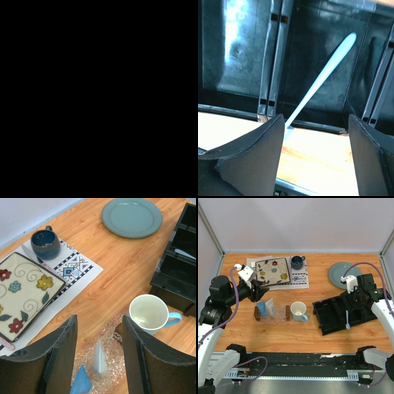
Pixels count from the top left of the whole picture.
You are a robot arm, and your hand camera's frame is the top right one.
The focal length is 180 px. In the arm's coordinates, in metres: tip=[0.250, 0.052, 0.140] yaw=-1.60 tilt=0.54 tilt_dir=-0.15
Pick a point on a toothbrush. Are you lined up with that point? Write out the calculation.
Toothbrush: at (325, 73)
Spot straight below the gripper: (307, 81)
Gap right in the picture ≈ 0.024 m
Gap up in the picture ≈ 0.019 m
Picture right, in the arm's axes = (cos(yaw), sin(yaw)) = (cos(-1.60), sin(-1.60)) = (-0.029, -1.000)
Picture up, in the arm's axes = (-sin(yaw), cos(yaw)) = (1.000, -0.029)
Move = gap right · picture right + gap up · picture up = 0.024 · (-0.029, -1.000) + 0.019 · (1.000, -0.029) = (0.018, -0.025) m
New position = tip + move = (0.250, 0.052) + (0.018, -0.025) = (0.268, 0.027) m
Length of the move = √(0.018² + (-0.025)²) = 0.031 m
Lined up (within 0.02 m)? 0.031 ≥ 0.02, so no
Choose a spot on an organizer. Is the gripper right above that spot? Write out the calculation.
Organizer: at (271, 61)
Spot straight below the gripper: (307, 81)
Gap right in the picture ≈ -0.037 m
Gap up in the picture ≈ 0.042 m
Picture right, in the arm's axes = (cos(yaw), sin(yaw)) = (cos(-1.60), sin(-1.60)) = (-0.029, -1.000)
Picture up, in the arm's axes = (-sin(yaw), cos(yaw)) = (1.000, -0.029)
Move = gap right · picture right + gap up · picture up = -0.037 · (-0.029, -1.000) + 0.042 · (1.000, -0.029) = (0.043, 0.036) m
New position = tip + move = (0.250, 0.052) + (0.043, 0.036) = (0.293, 0.088) m
Length of the move = √(0.043² + 0.036²) = 0.056 m
Lined up (within 0.02 m)? 0.056 ≥ 0.02, so no
